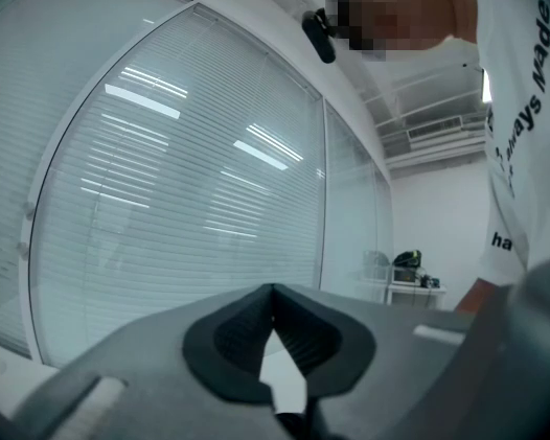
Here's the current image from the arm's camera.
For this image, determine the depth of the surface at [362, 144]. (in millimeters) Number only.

1805

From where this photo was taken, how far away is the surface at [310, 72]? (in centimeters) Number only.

116.7

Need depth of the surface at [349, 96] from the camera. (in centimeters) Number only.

182.2

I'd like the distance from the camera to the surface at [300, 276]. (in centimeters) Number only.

89.0

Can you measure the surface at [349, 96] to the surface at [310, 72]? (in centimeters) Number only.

106.1

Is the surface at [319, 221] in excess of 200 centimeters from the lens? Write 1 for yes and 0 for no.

0

